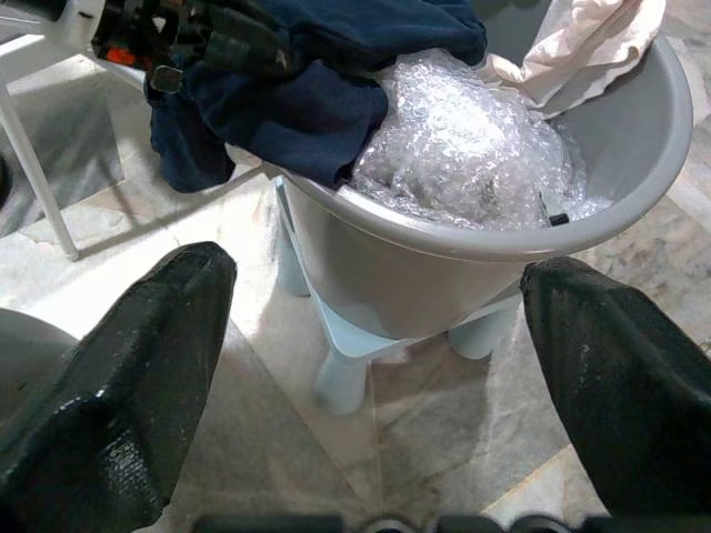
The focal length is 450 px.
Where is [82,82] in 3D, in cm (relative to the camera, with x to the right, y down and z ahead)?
(-59.5, -39.2, 98.3)

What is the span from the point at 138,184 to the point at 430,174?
79.2 cm

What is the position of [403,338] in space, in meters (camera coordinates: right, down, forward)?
(0.054, 0.085, 0.504)

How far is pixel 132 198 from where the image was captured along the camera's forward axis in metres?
0.87

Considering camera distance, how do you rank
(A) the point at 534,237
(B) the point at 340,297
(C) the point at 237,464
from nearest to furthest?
(A) the point at 534,237
(B) the point at 340,297
(C) the point at 237,464

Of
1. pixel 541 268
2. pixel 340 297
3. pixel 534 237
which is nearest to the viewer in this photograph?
pixel 541 268

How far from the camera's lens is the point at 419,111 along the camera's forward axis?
26.3 cm

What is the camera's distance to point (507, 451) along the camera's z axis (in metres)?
0.73

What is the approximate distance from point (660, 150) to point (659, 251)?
0.76m

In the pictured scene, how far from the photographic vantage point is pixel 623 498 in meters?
0.07

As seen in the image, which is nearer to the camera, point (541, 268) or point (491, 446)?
point (541, 268)

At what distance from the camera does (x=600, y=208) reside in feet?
0.97

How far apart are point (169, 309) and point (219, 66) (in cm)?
20.9

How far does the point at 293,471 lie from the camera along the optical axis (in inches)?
27.79

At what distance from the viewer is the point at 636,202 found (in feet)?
0.86

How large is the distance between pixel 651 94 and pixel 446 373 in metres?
0.56

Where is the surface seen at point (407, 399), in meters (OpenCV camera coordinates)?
(0.088, 0.233, 0.764)

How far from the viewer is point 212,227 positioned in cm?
86.6

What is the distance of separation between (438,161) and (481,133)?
32mm

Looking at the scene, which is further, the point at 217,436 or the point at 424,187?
the point at 217,436

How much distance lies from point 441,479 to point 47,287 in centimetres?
74.3

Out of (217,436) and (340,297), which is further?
(217,436)

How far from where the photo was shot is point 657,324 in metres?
0.07
